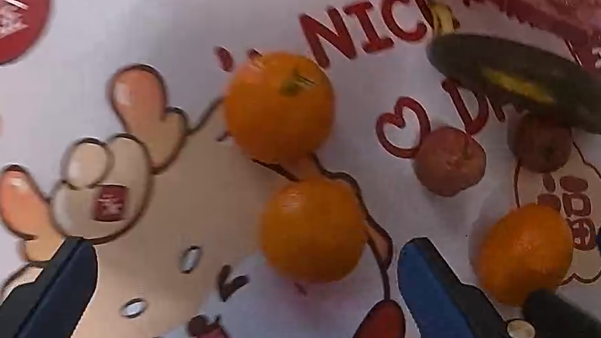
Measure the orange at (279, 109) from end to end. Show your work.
Real size ≈ 4.2 cm
Edges: (279, 52), (279, 164)
Size in pixels = 164 - 52 = 112 px
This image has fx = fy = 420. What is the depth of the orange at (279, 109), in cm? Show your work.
Distance from the camera = focal length × real size / size in pixels = 420 × 4.2 / 112 = 15.8 cm
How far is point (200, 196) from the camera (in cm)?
17.2
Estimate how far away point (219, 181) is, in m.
0.17
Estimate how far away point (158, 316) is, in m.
0.15
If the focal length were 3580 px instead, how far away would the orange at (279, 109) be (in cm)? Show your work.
Distance from the camera = focal length × real size / size in pixels = 3580 × 4.2 / 112 = 134.2 cm
